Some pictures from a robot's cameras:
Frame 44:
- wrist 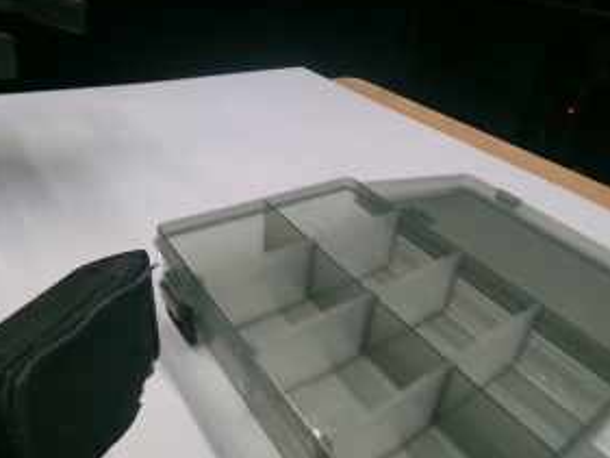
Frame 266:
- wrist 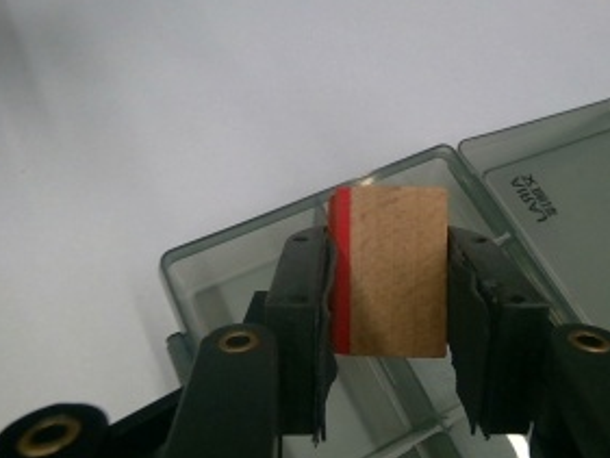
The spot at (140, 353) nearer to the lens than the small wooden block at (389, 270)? No.
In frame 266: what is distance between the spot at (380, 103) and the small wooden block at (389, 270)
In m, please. 0.197 m.
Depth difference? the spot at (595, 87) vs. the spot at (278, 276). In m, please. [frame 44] 1.066 m.
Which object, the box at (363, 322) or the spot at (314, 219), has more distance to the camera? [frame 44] The spot at (314, 219).
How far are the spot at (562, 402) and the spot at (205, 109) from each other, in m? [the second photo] 0.237 m.
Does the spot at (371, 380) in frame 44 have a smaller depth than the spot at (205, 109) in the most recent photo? Yes.
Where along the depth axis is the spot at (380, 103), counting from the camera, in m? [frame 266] 0.266 m.
